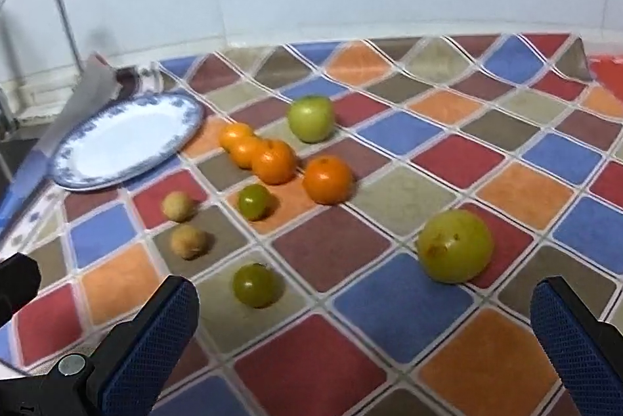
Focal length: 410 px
From the camera's view, to reach the green fruit at column 455, row 244, which way must the plate at column 137, row 134 travel horizontally? Format: JSON
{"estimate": "right"}
Suppose the fingers open to 9.1cm. Is the green fruit at column 455, row 244 too wide to slip between them? Format: JSON
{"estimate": false}
The plate at column 137, row 134 is the goal; which way does the green fruit at column 455, row 244 move relative to the camera: farther or closer? Format: JSON
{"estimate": "farther"}
